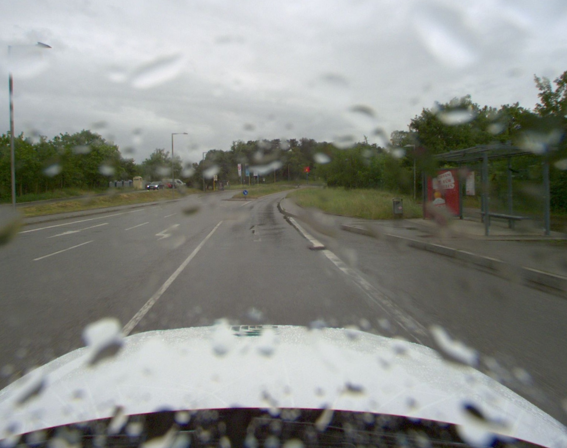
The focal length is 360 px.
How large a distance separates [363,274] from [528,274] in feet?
8.12

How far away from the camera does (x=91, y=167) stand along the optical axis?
3993 centimetres

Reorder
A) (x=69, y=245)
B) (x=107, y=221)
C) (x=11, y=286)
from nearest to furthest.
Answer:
(x=11, y=286) → (x=69, y=245) → (x=107, y=221)

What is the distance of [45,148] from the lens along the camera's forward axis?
3003 centimetres

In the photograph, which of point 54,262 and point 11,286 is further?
point 54,262

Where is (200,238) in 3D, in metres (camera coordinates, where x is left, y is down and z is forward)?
(2.69, 0.43, 11.28)

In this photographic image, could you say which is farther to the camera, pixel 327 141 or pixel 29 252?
pixel 327 141

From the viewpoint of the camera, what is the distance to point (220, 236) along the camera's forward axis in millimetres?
11820

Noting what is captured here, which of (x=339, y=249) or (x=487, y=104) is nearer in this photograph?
(x=339, y=249)

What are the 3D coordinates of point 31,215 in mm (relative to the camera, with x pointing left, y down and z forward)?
(12818, -382, 16922)

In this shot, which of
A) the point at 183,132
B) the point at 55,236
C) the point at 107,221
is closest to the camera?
the point at 55,236

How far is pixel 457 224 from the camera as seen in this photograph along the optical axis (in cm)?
1257

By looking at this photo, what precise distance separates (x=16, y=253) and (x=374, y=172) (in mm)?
43330

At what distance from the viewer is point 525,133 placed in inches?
709

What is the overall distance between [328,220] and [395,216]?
2.75 m

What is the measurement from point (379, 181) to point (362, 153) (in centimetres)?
808

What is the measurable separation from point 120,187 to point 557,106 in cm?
4768

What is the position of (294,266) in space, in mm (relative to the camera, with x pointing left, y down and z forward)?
(-169, 811, 7317)

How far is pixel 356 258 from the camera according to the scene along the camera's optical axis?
26.9 ft

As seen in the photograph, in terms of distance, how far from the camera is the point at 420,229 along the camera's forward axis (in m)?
11.7

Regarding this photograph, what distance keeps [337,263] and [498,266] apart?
2772 mm

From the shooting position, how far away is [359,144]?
168 ft

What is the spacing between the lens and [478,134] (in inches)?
1307
